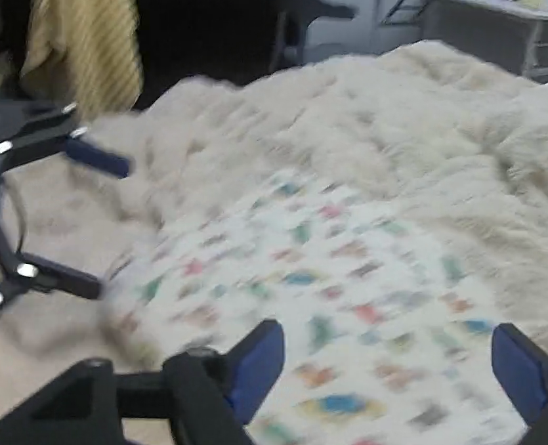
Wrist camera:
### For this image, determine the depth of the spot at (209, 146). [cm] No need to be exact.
88

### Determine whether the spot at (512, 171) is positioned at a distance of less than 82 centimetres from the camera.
yes

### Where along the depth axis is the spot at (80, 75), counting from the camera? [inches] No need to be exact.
56

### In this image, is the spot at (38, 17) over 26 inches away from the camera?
yes

